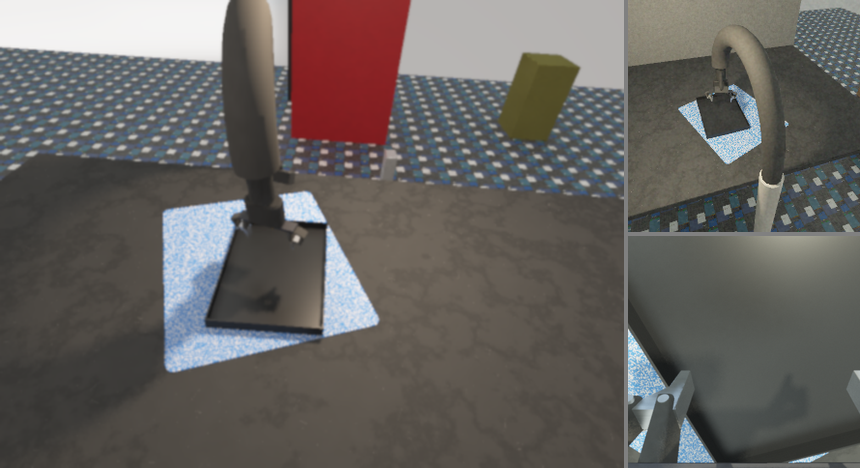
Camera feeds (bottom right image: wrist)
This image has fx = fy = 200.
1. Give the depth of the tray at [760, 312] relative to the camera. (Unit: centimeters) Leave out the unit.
16.9
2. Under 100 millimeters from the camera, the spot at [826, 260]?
no
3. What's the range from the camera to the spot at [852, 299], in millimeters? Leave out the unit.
163
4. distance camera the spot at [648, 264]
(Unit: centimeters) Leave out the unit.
15.5
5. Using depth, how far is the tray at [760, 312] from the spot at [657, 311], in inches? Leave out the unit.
3.4
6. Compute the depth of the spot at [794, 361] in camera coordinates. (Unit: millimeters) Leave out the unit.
187
